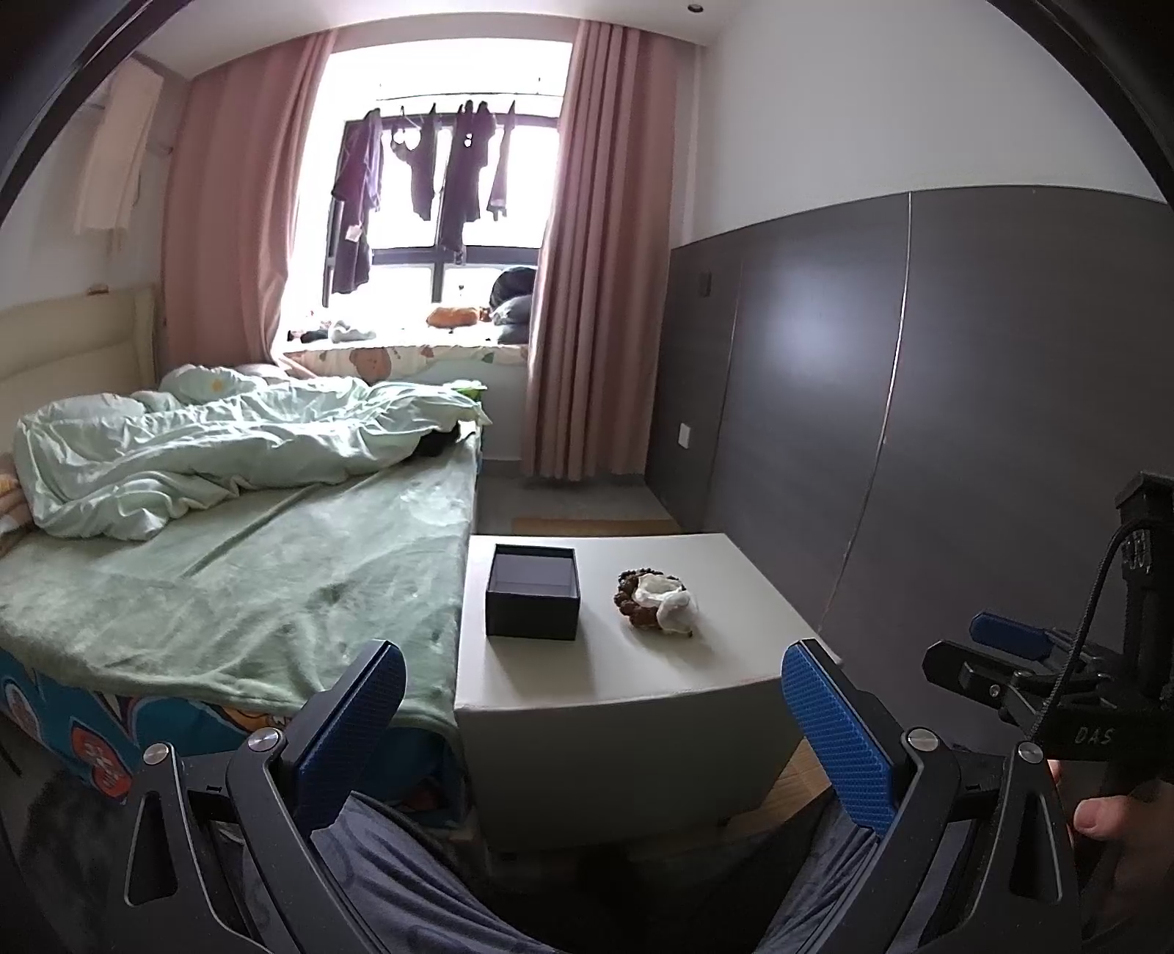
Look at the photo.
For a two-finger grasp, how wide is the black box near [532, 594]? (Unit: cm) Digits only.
10.1
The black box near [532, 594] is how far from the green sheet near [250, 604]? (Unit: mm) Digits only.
358
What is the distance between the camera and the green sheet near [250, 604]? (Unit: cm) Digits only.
43.0
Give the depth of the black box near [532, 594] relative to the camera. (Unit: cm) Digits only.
45.4
